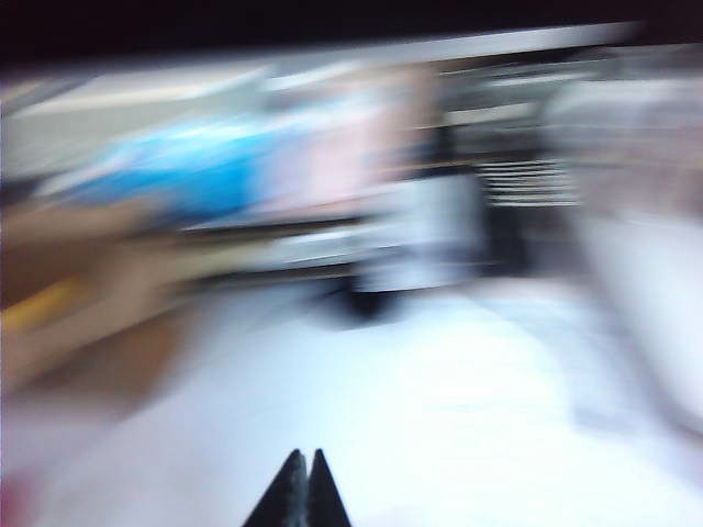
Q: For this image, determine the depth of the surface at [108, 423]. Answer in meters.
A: 0.490 meters from the camera.
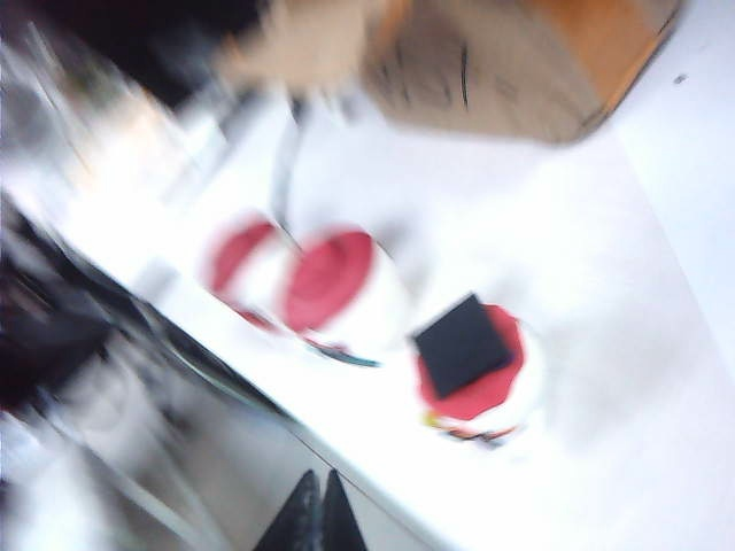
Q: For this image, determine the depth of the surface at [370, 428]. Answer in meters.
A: 0.281 meters from the camera.
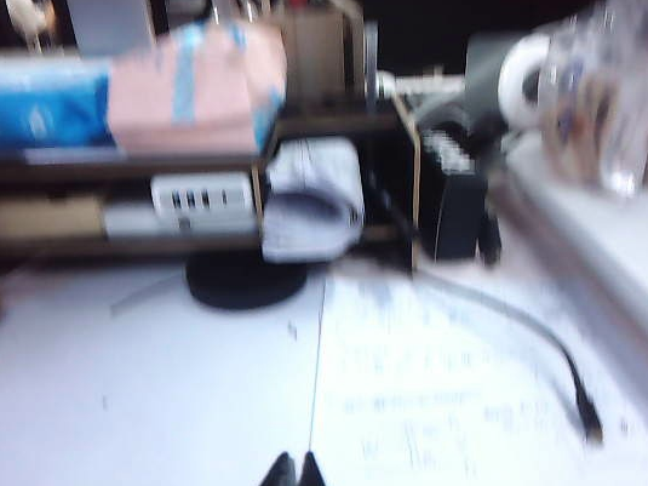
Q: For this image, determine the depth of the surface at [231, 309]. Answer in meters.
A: 0.443 meters from the camera.
